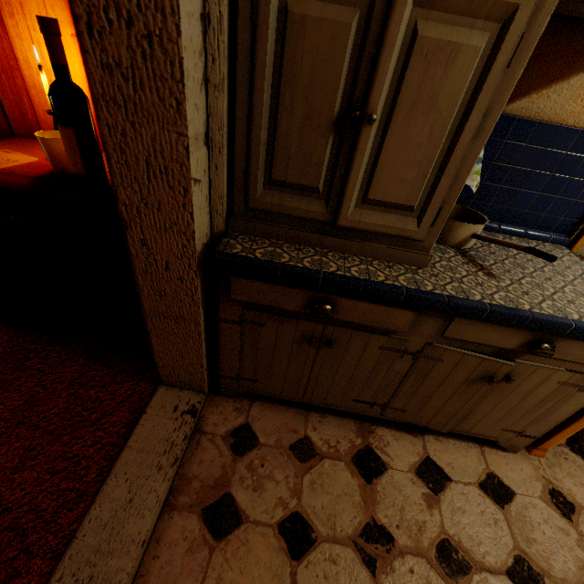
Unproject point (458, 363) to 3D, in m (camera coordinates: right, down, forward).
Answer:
(0.60, 0.26, 1.05)

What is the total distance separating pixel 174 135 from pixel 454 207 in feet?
3.79

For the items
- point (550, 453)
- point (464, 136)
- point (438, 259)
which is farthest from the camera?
point (550, 453)

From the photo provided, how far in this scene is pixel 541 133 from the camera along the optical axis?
1.14 metres

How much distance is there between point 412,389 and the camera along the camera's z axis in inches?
46.7

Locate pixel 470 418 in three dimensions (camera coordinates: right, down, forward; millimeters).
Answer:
(769, 545, 1259)

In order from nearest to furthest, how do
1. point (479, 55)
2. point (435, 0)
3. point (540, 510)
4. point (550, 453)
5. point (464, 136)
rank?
point (435, 0) < point (479, 55) < point (464, 136) < point (540, 510) < point (550, 453)

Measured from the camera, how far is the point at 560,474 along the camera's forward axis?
1.35 m

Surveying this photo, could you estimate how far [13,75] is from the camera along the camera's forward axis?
1.27 meters

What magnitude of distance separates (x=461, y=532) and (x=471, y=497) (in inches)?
6.1

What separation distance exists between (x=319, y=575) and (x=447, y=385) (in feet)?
2.58

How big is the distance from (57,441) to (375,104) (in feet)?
5.30

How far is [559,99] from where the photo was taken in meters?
1.09

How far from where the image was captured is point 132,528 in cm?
97

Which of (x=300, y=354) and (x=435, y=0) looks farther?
(x=300, y=354)

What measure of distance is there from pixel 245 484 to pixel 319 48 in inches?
56.0

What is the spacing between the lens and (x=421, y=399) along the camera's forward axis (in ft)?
3.98

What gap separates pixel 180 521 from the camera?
1021 millimetres

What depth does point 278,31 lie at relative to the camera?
0.70m

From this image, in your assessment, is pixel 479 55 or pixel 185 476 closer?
pixel 479 55

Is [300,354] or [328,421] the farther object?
[328,421]

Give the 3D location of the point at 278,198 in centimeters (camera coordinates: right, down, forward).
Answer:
(-4, -30, 94)

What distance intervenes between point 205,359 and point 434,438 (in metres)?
1.14
